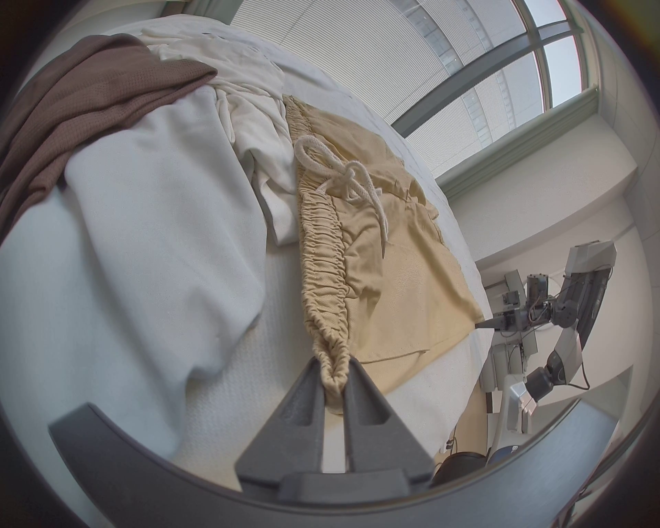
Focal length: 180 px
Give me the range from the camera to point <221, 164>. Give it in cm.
About 9.2cm
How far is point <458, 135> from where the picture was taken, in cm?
About 113.6cm
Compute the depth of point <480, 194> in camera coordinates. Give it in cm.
About 149.2cm
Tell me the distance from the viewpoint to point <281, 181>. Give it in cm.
About 12.4cm
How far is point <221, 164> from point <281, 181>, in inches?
About 1.8in
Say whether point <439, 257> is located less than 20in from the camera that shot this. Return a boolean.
True
